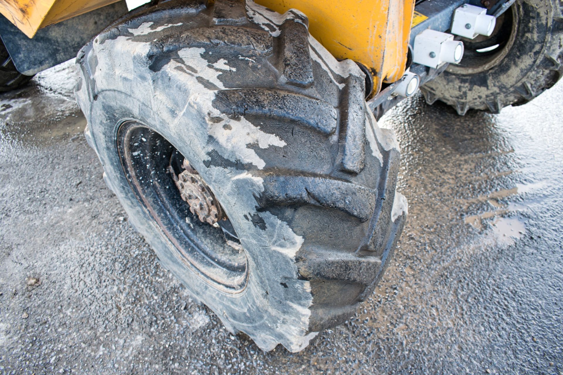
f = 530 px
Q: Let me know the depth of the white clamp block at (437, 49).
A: 1.57 m.
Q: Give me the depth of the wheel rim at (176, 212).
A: 1.66 m.
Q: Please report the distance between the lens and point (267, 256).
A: 1.20 m.
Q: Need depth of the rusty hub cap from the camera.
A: 1.49 m.
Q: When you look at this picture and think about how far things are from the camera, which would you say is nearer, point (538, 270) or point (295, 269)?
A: Point (295, 269).
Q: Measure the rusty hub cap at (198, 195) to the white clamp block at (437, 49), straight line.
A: 0.82 m.
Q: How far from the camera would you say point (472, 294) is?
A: 1.72 m.
